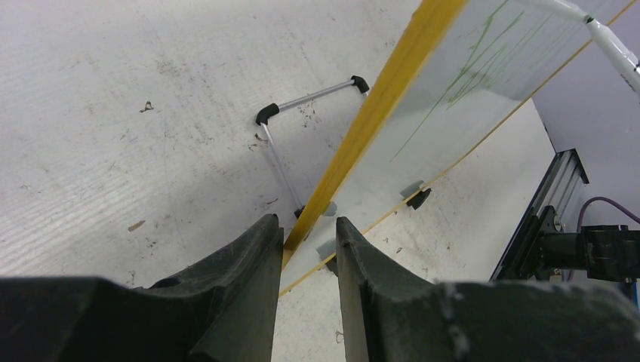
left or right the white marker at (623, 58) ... Right.
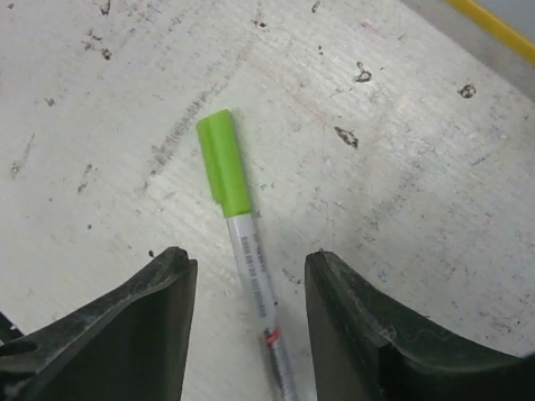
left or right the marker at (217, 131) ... Left.
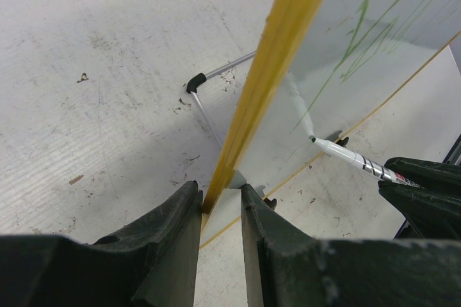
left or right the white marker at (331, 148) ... Right.
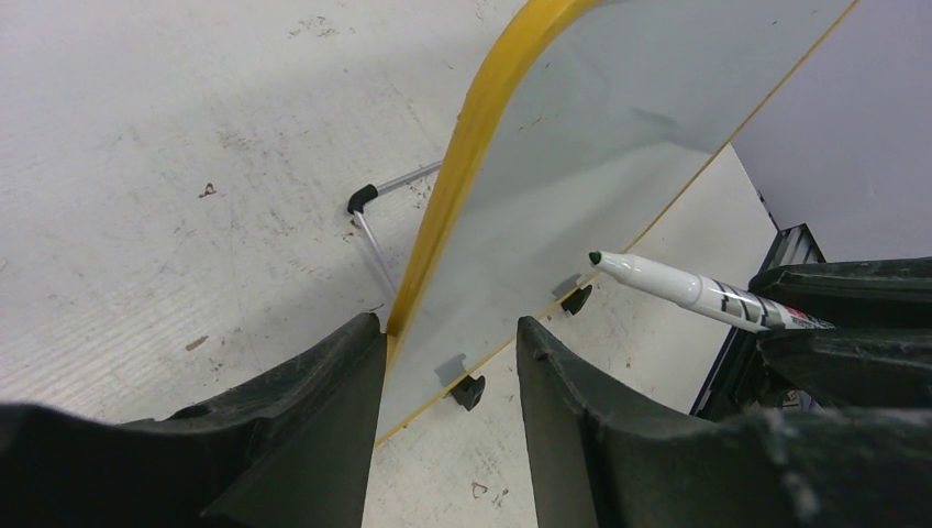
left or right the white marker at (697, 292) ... Right.
